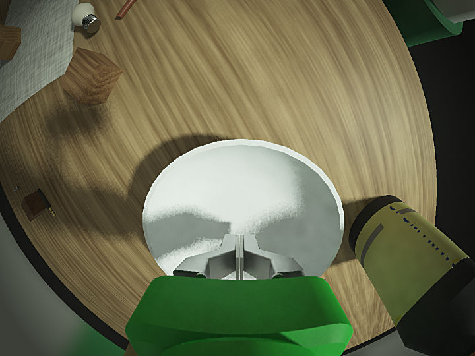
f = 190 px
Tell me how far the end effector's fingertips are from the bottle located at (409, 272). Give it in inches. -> 4.6
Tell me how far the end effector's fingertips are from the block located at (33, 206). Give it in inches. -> 10.4
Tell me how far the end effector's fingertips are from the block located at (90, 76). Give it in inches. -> 6.1
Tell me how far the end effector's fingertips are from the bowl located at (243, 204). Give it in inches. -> 1.2
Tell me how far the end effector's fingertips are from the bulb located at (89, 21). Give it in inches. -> 8.4
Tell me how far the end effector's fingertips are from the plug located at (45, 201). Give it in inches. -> 9.8
